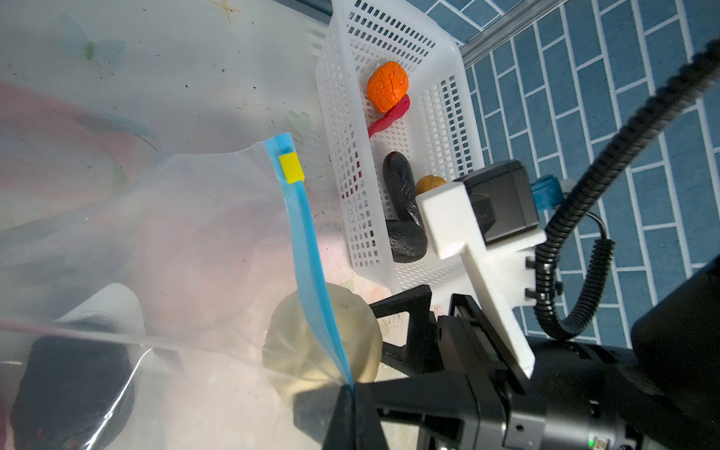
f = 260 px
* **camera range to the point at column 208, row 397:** 229 mm
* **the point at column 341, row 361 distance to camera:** 96 mm
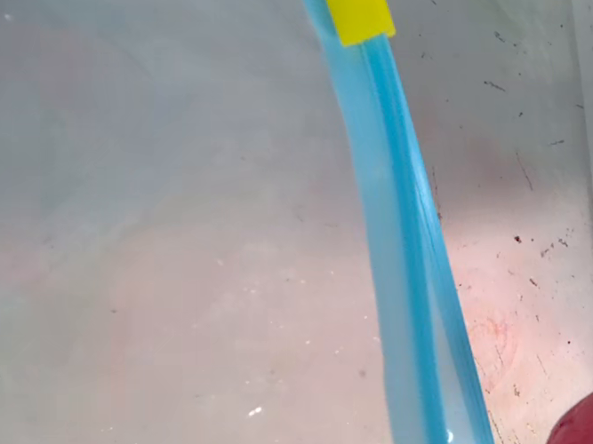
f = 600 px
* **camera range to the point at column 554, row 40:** 287 mm
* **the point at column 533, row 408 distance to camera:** 250 mm
